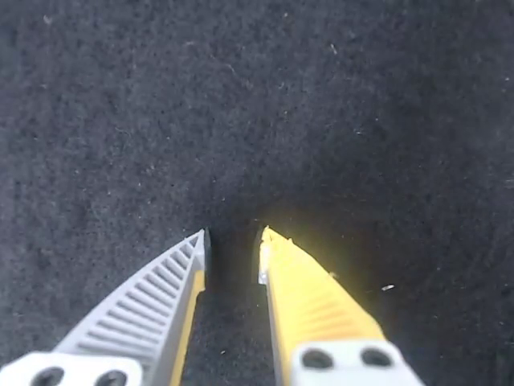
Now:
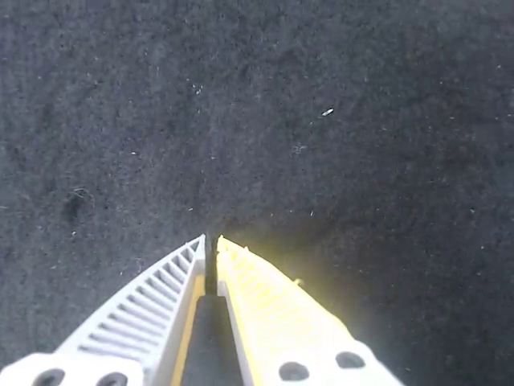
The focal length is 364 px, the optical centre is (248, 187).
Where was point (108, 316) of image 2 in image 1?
on the gripper
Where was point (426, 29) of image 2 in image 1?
out of view
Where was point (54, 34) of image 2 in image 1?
[104, 121]
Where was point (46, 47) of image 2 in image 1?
[91, 136]
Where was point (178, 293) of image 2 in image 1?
on the gripper
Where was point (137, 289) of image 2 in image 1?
on the gripper
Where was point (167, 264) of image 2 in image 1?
on the gripper
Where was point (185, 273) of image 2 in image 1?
on the gripper
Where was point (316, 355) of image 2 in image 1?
on the gripper
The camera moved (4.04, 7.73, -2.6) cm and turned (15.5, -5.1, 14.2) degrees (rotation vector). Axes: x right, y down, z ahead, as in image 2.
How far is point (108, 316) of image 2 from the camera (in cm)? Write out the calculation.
Match in image 1: it moves with the camera, so can't triangulate
Estimated depth ~ 8.5 cm
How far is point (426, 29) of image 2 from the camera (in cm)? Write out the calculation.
Match in image 1: out of view, so can't triangulate
Estimated depth ~ 13.8 cm
